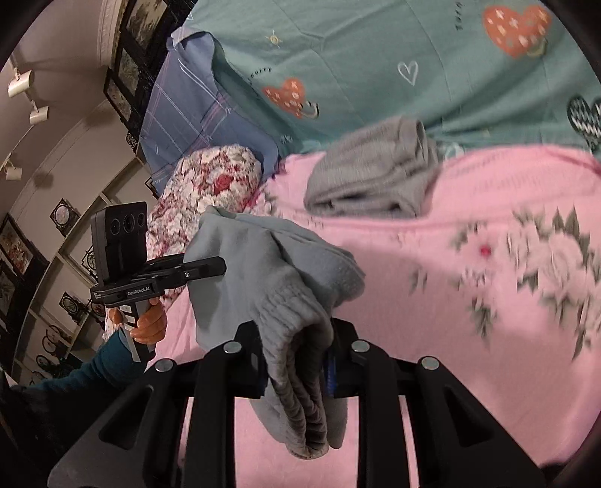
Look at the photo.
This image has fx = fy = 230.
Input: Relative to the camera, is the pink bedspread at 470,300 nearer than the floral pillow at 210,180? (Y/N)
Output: Y
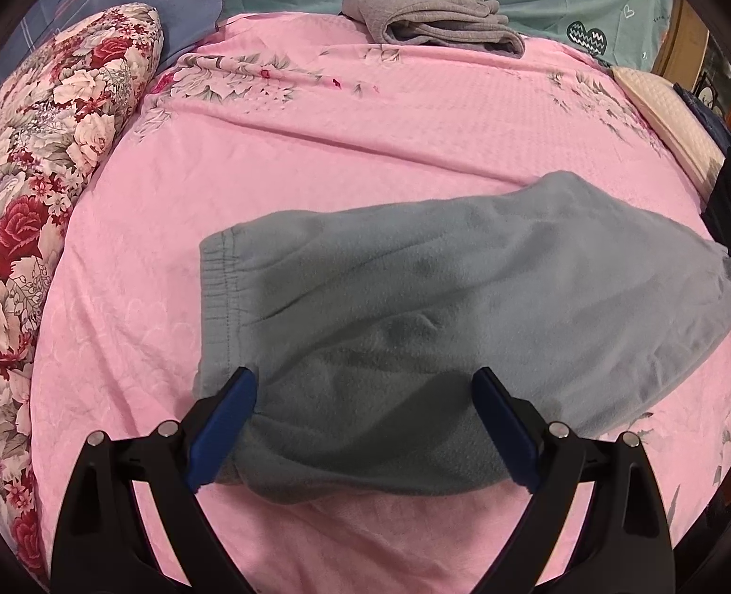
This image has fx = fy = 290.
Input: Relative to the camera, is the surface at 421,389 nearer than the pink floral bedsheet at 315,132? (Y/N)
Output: Y
